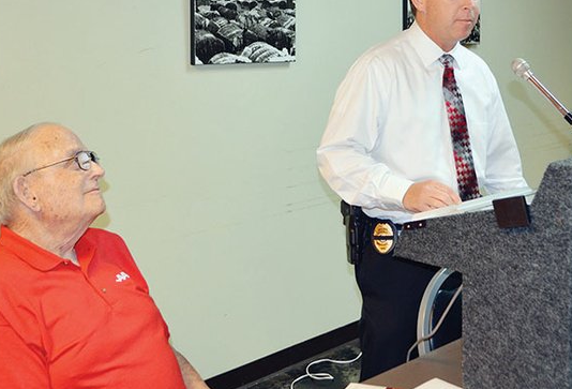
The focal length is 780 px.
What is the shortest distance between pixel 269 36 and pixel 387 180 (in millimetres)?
1413

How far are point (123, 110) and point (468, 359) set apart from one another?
1921mm

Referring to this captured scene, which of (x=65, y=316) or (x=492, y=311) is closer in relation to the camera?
(x=492, y=311)

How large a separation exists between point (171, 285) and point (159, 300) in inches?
3.0

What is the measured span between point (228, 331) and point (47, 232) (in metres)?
1.78

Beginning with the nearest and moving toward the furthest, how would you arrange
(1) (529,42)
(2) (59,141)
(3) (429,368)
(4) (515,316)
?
1. (4) (515,316)
2. (3) (429,368)
3. (2) (59,141)
4. (1) (529,42)

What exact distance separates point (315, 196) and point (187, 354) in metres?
0.90

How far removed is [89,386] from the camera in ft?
5.02

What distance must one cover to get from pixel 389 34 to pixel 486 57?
0.82 meters

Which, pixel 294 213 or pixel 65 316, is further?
pixel 294 213

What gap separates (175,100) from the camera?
9.78 ft

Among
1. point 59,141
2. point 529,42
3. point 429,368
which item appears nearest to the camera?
point 429,368

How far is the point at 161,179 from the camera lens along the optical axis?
9.75ft

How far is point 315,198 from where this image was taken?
353 cm

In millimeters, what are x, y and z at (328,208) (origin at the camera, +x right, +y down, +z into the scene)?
(196, 64, 3585)

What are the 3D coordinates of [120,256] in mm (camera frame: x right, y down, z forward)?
(-368, 138, 1758)

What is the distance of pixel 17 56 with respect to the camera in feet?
8.43

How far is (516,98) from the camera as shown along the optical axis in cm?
442

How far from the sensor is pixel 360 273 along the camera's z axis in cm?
222

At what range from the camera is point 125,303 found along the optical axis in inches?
64.2

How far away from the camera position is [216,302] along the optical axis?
323cm

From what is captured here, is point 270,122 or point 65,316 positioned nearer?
point 65,316

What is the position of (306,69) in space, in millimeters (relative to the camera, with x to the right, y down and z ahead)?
(92, -553, 3409)
